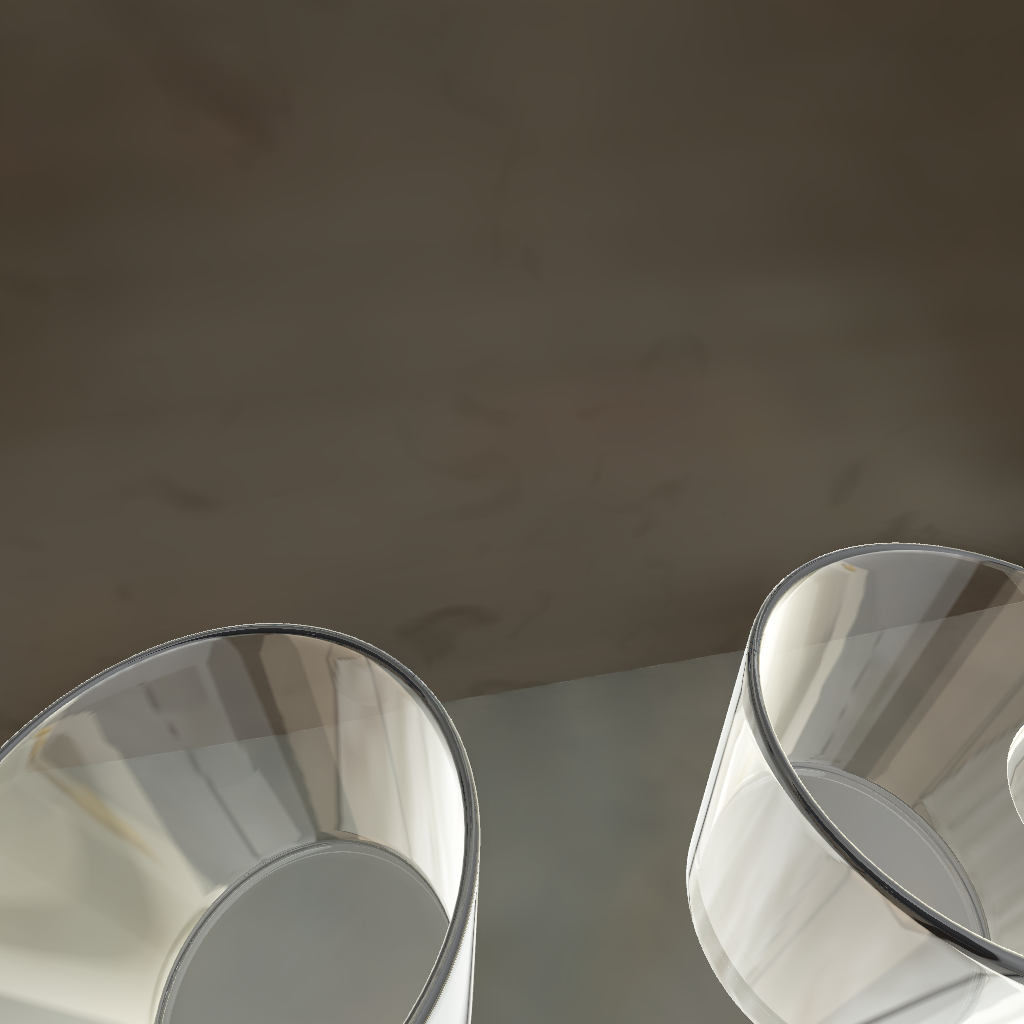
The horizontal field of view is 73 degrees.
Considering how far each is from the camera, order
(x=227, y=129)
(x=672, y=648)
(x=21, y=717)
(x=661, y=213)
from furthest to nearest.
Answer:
(x=672, y=648), (x=21, y=717), (x=661, y=213), (x=227, y=129)

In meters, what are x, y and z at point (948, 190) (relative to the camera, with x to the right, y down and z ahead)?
(0.103, -0.076, 0.161)

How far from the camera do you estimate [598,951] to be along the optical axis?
0.551ft

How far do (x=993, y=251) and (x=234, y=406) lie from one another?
19.4 centimetres

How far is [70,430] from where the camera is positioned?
157 millimetres

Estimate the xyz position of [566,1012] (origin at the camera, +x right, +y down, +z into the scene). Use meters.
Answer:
(0.013, 0.116, 0.159)

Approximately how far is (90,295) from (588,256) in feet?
0.344

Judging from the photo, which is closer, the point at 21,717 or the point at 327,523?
the point at 327,523

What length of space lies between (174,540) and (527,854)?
12.7 cm

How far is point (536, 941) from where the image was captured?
169 mm

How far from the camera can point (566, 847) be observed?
0.186 metres

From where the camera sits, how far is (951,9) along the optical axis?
5.32 inches

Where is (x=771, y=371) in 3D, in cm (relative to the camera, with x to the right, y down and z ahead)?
(7.1, -3.8, 18.6)

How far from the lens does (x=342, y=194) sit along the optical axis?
0.444 feet

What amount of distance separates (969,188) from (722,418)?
77mm

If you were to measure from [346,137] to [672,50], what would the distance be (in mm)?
64

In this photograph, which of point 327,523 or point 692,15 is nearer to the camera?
point 692,15

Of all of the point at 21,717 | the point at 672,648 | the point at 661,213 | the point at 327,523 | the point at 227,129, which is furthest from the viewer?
the point at 672,648

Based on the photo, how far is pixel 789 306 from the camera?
17.4 centimetres

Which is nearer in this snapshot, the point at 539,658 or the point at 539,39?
the point at 539,39

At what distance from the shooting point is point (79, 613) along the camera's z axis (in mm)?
195

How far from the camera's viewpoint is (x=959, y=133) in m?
0.152
